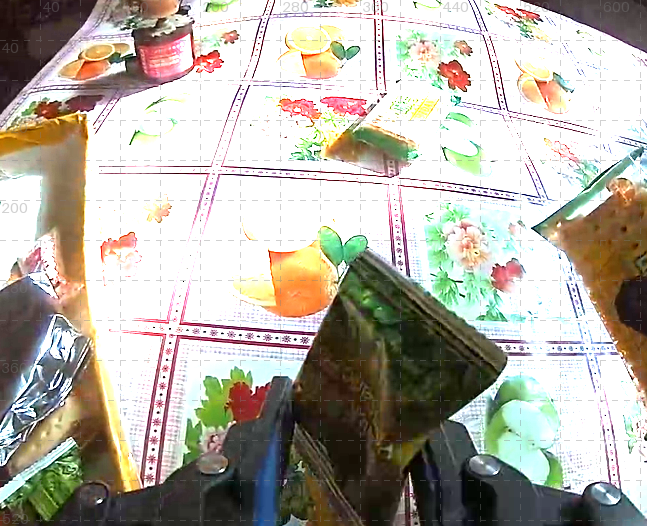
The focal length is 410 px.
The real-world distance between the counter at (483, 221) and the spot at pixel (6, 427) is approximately 29.7 cm.
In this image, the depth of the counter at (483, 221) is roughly 26.5 cm.
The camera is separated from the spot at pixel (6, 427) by 12.0 cm.
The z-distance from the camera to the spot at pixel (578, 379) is 20.2 cm.
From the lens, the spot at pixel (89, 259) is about 18.3 cm away.
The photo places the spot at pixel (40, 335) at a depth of 14.7 cm.
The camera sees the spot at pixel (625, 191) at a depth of 12.0 cm.
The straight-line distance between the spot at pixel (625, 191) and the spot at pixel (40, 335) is 24.6 cm.
